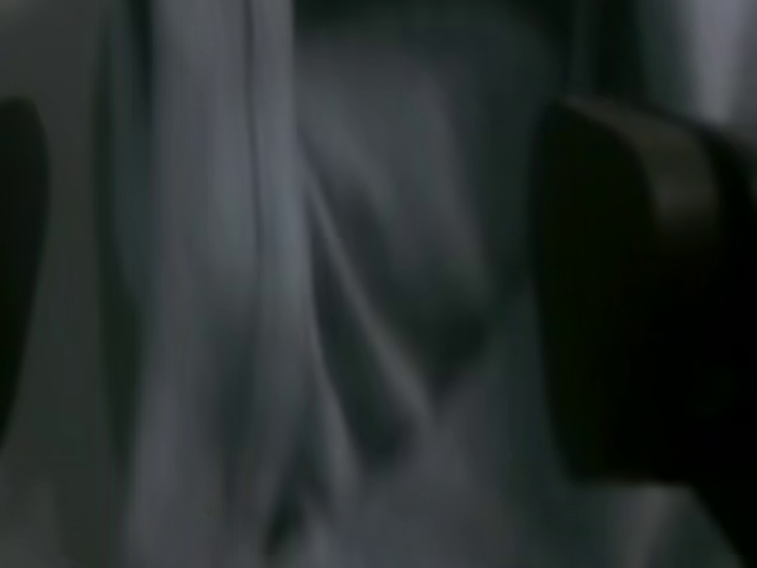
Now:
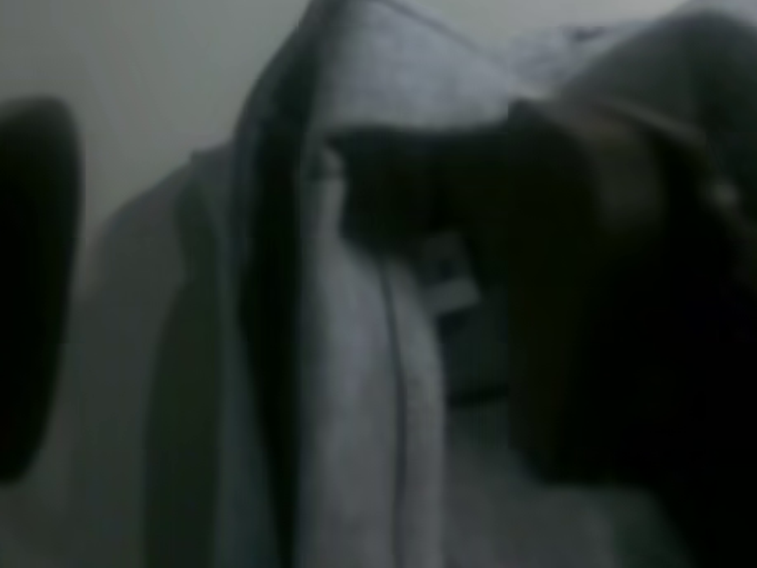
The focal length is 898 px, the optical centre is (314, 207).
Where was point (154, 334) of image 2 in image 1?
[90, 11]
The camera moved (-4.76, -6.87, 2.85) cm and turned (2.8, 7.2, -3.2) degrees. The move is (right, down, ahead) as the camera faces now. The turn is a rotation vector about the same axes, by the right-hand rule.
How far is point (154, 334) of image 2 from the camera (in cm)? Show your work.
Same point in image 1: (90, 11)
Lens distortion: small
Without the rotation = (90, 11) rotated by (-2.8, -7.2, 3.2) degrees = (-21, 34)
Shift in y = 34 - 334 = -300 px
Pixels from centre = 34 - 207 = -173 px
Depth = (focal length * move down - pixels from centre * move ahead) / shift = (898 * (-6.87) - (-173) * 2.85) / (-300) = (-6169.26 - (-493.05)) / (-300) = -5676.21 / (-300) = 18.9 cm
